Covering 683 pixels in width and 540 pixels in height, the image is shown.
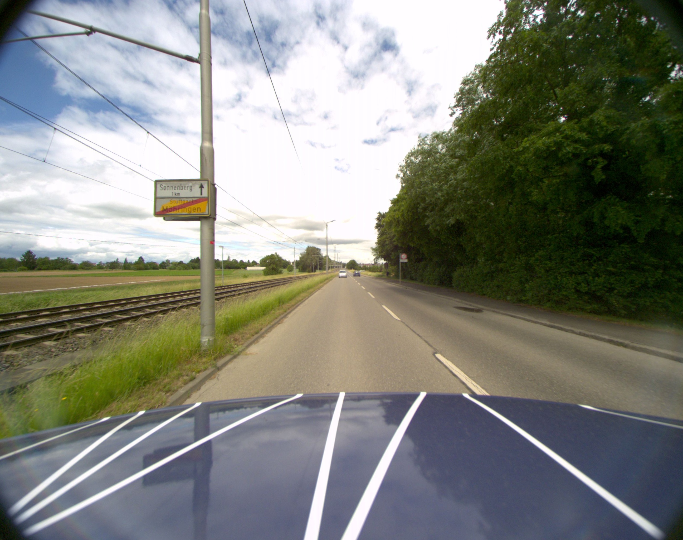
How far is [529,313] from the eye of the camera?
902 cm

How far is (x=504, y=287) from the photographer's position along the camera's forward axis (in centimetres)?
1113

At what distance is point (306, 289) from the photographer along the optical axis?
54.0 feet

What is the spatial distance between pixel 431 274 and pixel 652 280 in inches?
653

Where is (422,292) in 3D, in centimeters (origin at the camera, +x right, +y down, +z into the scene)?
(550, 137, 1655)

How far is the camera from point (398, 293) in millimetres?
16638

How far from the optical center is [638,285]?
698 centimetres

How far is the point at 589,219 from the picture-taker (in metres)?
6.80

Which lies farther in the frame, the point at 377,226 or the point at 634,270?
the point at 377,226

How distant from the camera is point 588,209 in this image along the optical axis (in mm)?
7800

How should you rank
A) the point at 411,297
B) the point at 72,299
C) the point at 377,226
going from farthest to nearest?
1. the point at 377,226
2. the point at 72,299
3. the point at 411,297

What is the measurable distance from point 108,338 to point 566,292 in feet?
46.9

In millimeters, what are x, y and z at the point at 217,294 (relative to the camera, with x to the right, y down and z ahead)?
(-8317, 1451, 15930)

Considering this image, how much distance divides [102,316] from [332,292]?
1221 centimetres

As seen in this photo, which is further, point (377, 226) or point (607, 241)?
point (377, 226)

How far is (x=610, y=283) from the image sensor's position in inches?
288

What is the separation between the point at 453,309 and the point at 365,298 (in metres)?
5.07

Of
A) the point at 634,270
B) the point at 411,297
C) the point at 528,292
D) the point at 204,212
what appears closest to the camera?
the point at 204,212

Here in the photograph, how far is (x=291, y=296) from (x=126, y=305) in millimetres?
7698

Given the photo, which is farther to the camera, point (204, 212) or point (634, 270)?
point (634, 270)

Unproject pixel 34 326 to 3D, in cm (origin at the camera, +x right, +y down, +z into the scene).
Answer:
(-998, 172, 777)

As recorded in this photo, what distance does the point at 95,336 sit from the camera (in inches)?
257

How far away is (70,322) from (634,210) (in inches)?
685
